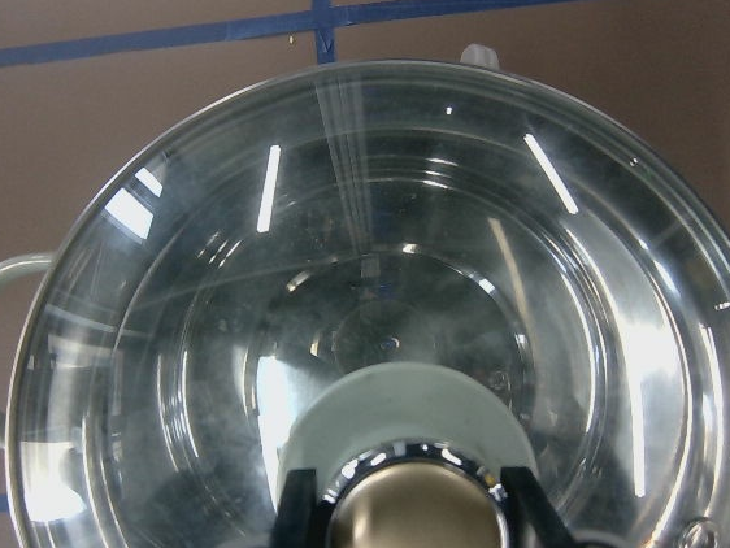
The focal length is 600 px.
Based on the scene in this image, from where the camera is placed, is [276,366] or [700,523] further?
[276,366]

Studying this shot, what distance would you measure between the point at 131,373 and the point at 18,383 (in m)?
0.038

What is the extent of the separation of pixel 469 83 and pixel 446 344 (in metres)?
0.108

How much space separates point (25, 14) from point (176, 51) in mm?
81

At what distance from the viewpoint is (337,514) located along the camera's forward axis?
0.447 ft

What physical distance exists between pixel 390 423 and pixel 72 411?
0.372 feet

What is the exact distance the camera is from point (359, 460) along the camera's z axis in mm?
140

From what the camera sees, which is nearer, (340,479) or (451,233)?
(340,479)

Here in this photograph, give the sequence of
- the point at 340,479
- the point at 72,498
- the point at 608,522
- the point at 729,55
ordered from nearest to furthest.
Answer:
the point at 340,479 < the point at 72,498 < the point at 608,522 < the point at 729,55

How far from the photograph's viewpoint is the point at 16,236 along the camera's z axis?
31.7 cm

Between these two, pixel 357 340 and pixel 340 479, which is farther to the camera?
pixel 357 340

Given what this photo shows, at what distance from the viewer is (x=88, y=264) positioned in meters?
0.194

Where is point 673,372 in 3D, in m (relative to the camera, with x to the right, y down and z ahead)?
(0.105, 0.033, 0.203)

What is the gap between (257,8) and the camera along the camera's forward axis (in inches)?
12.23

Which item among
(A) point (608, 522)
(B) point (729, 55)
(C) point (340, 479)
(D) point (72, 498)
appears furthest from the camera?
(B) point (729, 55)

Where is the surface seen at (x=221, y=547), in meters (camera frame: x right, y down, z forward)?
(-0.054, 0.104, 0.227)

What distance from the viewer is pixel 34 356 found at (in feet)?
0.617

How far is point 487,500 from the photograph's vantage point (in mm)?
135

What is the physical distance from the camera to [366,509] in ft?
0.442

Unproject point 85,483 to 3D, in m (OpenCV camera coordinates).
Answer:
(-0.093, 0.070, 0.200)

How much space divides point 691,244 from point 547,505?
0.330ft

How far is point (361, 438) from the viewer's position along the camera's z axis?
15.2 centimetres

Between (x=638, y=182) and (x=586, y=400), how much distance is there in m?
0.089
